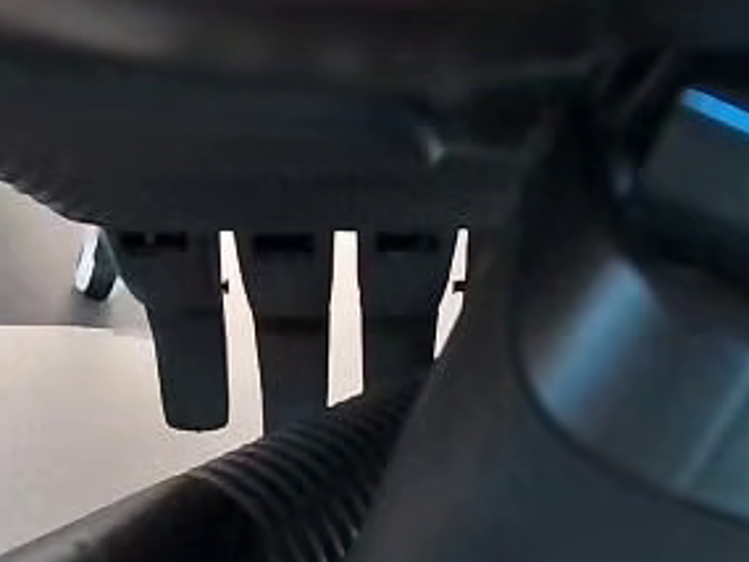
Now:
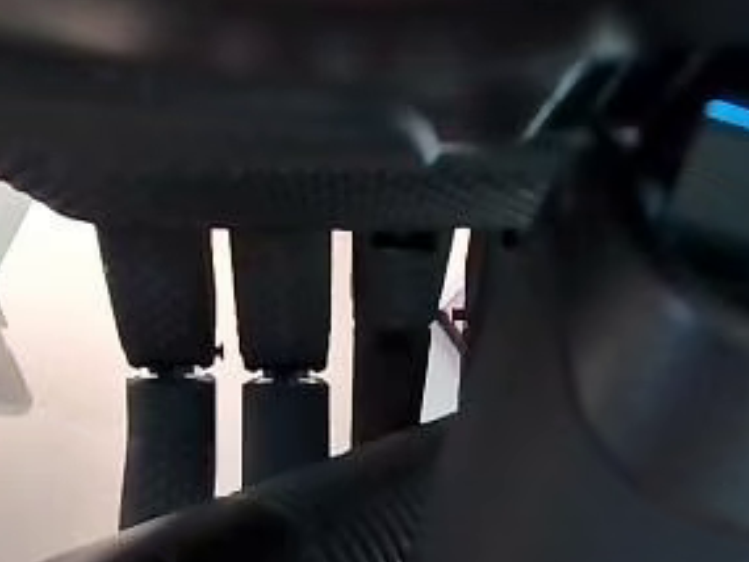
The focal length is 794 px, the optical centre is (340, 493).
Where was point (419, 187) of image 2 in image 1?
on the gripper
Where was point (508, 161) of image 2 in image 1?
on the gripper
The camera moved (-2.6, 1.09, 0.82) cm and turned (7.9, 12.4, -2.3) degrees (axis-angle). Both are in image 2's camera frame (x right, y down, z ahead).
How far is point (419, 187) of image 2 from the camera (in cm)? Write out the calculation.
In image 1: it moves with the camera, so can't triangulate
Depth by eye ~ 6.7 cm
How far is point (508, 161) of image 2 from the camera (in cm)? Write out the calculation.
In image 1: it moves with the camera, so can't triangulate
Depth by eye ~ 5.8 cm
